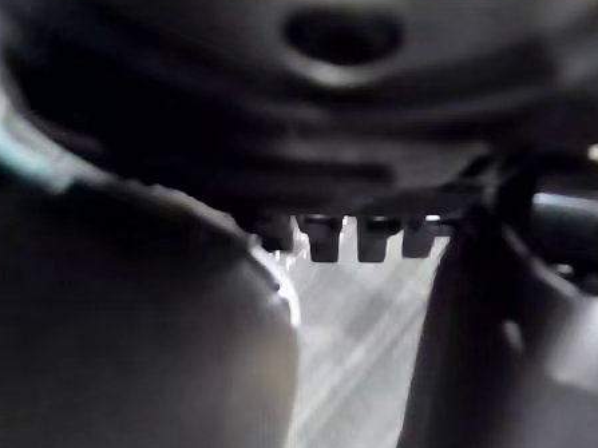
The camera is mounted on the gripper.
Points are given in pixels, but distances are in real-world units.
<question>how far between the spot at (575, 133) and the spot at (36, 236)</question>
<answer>around 10.6 cm</answer>
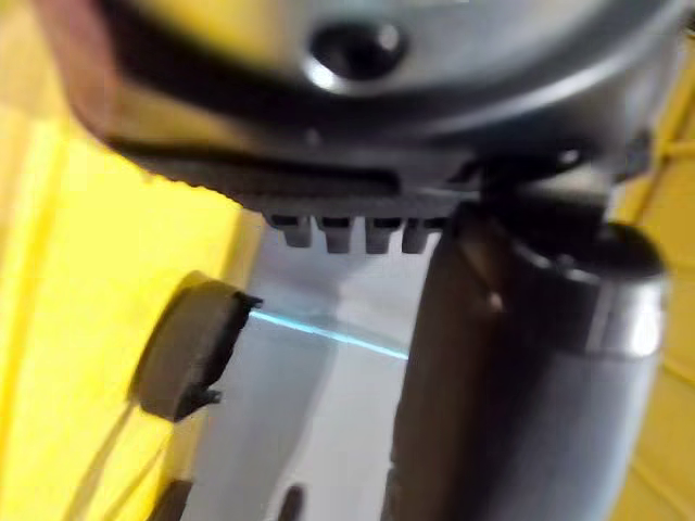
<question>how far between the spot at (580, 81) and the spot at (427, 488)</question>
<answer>around 7.1 cm</answer>
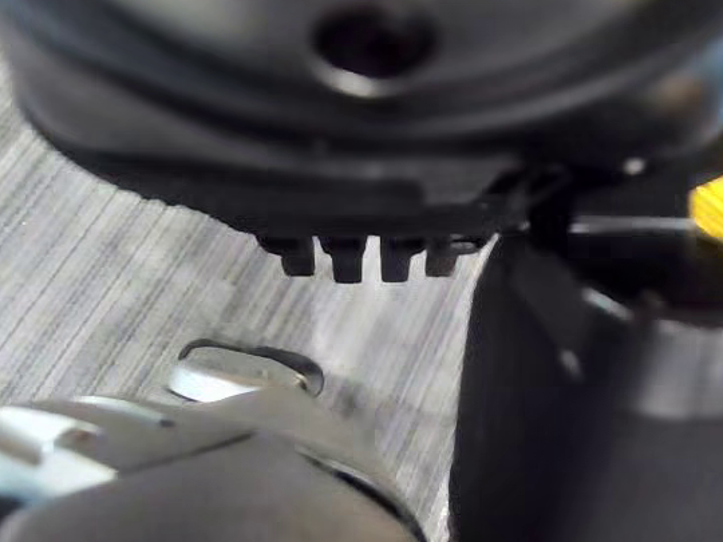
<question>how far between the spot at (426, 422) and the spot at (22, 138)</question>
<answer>around 71.2 cm</answer>
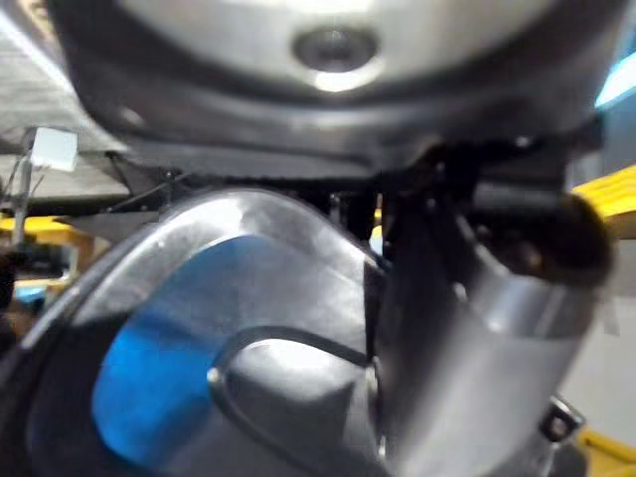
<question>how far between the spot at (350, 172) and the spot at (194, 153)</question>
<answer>around 3.2 cm</answer>
